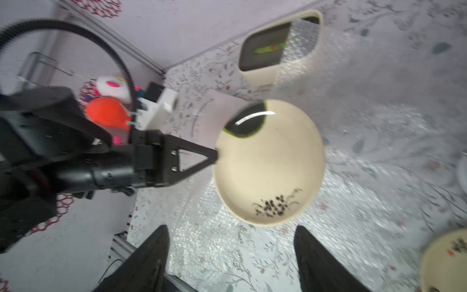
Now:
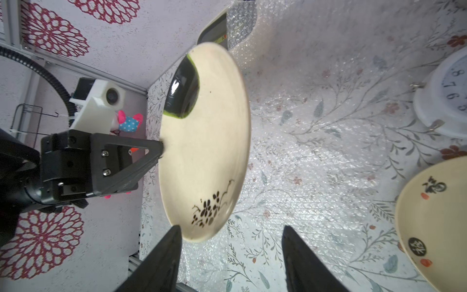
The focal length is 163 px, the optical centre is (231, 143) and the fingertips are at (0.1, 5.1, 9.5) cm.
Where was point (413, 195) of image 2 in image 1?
[440, 250]
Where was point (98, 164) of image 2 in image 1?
[168, 160]
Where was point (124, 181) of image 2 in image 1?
[183, 178]
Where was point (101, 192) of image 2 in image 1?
[169, 184]
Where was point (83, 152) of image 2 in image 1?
[159, 149]
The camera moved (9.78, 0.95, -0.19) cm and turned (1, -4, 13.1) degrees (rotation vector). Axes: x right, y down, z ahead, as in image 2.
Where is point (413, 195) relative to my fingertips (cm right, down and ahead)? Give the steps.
Match in image 1: (440, 250)
Lens distortion: small
Corrected for the turn = (440, 250) rotated by (-1, 4, -13.1) degrees = (498, 208)
Parallax in x = 498 - 413 = 85 px
Pixels from centre = 498 - 231 = 267 px
Depth = (focal length * move right - pixels from centre * move ahead) / parallax = (163 * 9.78 - 267 * (-0.19)) / 85 = (1594.14 - (-50.73)) / 85 = 1644.87 / 85 = 19.4 cm
Right of the camera: about 21.7 cm
Down from the camera: about 5.8 cm
From the fingertips = (right, down, depth) - fingertips = (21.7, 5.8, 19.4) - (0.1, 5.1, 9.5) = (21.6, 0.7, 9.9) cm
Between the fingers? no
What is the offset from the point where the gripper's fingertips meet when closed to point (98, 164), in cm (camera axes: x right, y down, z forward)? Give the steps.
Match in image 1: (168, 160)
Lens distortion: small
Corrected for the turn = (168, 160) rotated by (-1, 4, -13.1) degrees = (186, 175)
Parallax in x = 186 - 98 = 88 px
Pixels from centre = 186 - 231 = -45 px
Depth = (focal length * move right - pixels from centre * move ahead) / parallax = (163 * 9.78 - (-45) * (-0.19)) / 88 = (1594.14 - 8.55) / 88 = 1585.59 / 88 = 18.0 cm
Right of the camera = (x - centre x) * depth / focal length = (98 - 231) * 18.0 / 163 = -14.7 cm
Down from the camera = (y - centre y) * depth / focal length = (164 - 143) * 18.0 / 163 = 2.3 cm
From the fingertips = (right, down, depth) - fingertips = (-14.7, 2.3, 18.0) - (0.1, 5.1, 9.5) = (-14.8, -2.8, 8.5) cm
Between the fingers? no
